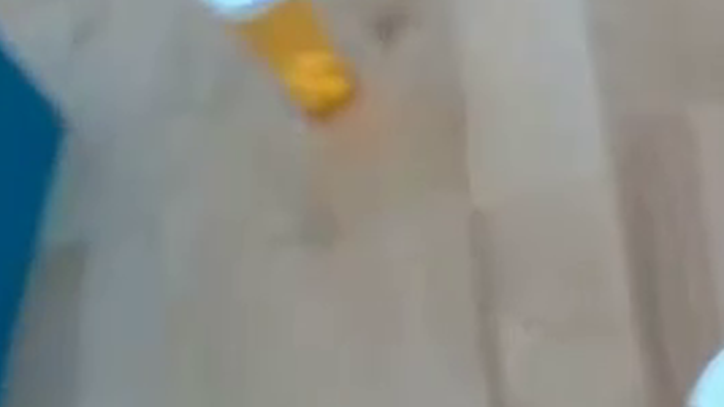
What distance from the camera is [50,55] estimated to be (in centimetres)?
39.0

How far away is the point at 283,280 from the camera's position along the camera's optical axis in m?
0.301

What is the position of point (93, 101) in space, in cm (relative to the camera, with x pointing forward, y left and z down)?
(37.0, 9.8, -3.7)

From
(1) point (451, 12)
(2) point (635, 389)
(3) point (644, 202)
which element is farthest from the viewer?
(1) point (451, 12)

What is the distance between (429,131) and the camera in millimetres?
307

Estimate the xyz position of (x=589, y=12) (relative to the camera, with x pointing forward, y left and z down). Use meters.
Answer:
(0.305, -0.079, -0.066)

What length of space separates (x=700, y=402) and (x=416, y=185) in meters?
0.147

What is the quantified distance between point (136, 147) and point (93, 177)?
19 mm

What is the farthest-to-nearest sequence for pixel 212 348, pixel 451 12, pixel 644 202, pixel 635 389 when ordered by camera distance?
pixel 451 12 → pixel 212 348 → pixel 644 202 → pixel 635 389

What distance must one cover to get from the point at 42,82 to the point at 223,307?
0.445 feet

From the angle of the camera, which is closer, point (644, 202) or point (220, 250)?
point (644, 202)

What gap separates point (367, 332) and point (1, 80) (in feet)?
0.508

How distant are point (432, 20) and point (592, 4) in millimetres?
58

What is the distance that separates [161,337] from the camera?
0.308 metres

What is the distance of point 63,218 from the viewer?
348 millimetres

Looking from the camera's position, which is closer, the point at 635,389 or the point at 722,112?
the point at 635,389

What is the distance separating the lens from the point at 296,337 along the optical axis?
0.948 ft

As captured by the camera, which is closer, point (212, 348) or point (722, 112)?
point (722, 112)

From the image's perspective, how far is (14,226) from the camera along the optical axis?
0.337 meters

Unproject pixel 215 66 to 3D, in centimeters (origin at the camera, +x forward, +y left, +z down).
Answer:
(35.6, 5.1, -4.9)

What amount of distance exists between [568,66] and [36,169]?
0.634ft

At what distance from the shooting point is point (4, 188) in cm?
33.5

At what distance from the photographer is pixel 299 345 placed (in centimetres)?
28.7
